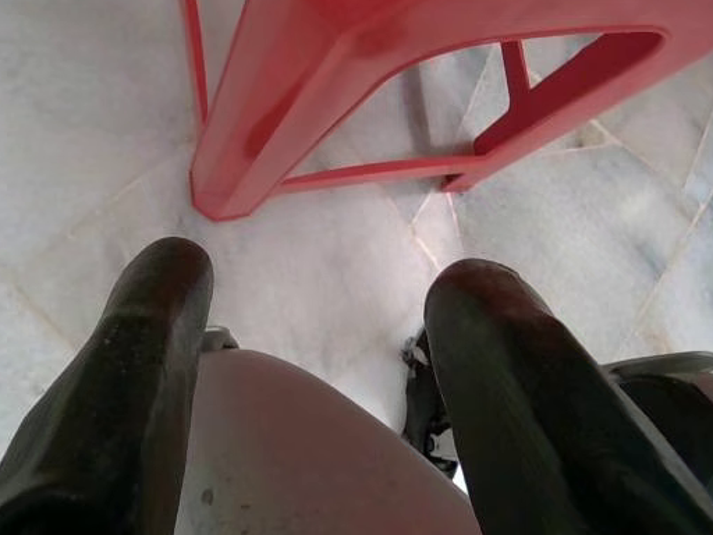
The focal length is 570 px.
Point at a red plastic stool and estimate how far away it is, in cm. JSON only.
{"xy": [350, 3], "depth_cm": 21.0}
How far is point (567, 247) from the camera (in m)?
0.709
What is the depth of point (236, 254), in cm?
62.7
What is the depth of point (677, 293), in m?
0.740
